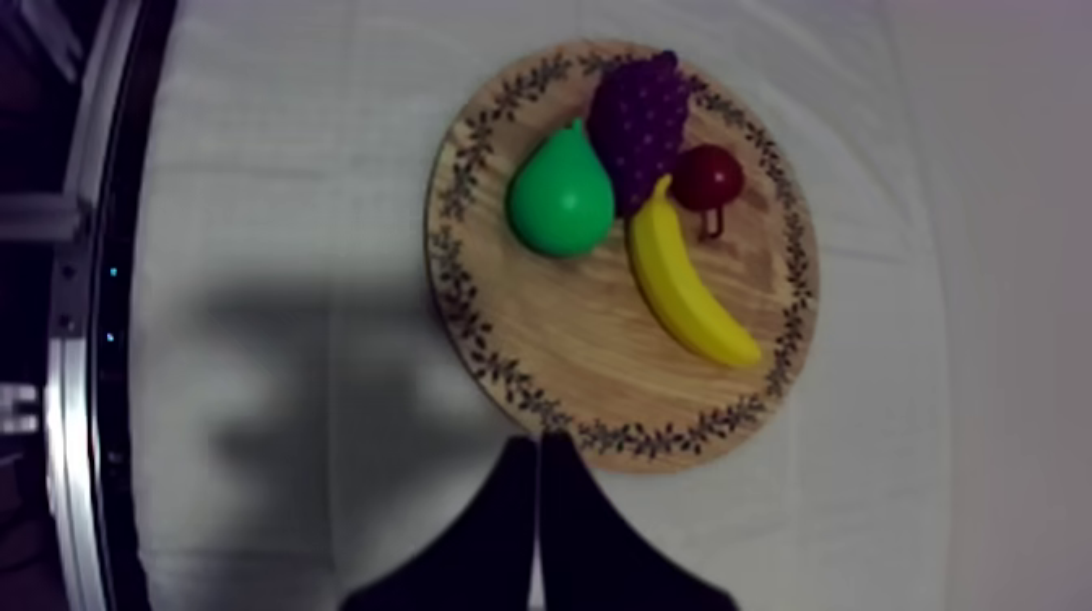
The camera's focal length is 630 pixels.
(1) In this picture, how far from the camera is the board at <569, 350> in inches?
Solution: It's 15.7 inches away.
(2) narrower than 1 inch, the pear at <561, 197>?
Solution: nope
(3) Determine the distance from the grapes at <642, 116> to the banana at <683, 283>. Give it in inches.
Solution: ~4.4 inches
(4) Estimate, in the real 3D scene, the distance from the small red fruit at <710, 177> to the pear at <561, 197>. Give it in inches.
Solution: I get 4.7 inches.
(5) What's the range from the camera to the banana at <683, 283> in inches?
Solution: The banana at <683, 283> sits about 15.6 inches away.
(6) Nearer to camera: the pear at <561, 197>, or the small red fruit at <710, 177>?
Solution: The pear, it seems.
